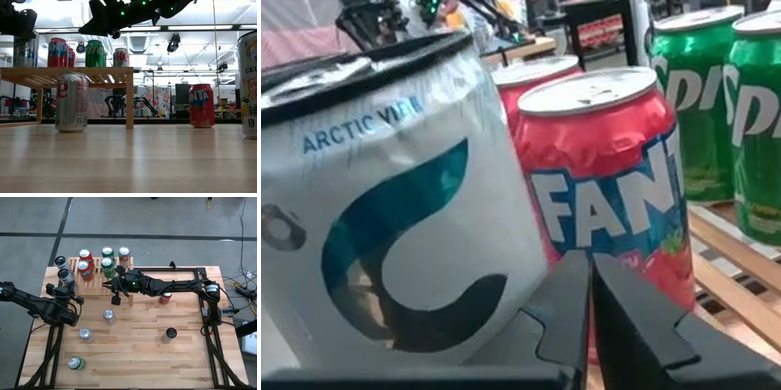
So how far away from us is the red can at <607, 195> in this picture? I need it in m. 0.160 m
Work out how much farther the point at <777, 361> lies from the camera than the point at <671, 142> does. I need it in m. 0.027 m
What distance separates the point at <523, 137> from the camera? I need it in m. 0.173 m
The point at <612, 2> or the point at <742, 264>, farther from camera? the point at <612, 2>
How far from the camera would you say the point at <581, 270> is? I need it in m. 0.093 m
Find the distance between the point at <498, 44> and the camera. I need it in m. 2.878 m
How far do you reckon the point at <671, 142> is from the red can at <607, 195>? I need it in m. 0.031 m
